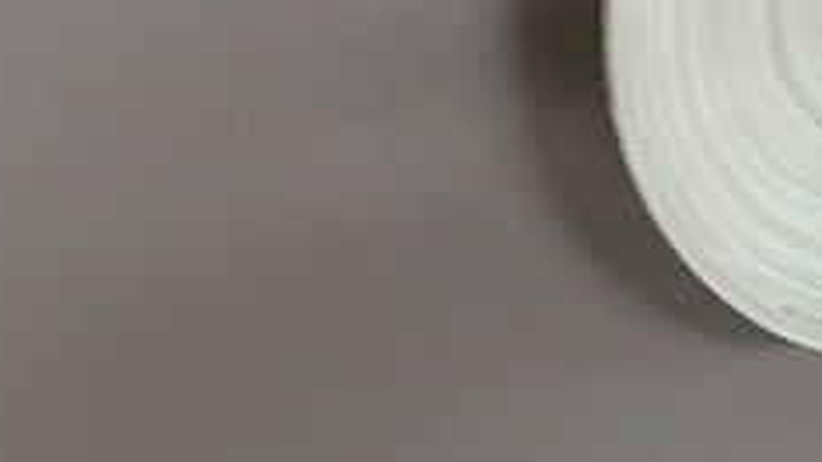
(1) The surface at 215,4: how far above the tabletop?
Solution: approx. 0.0 cm
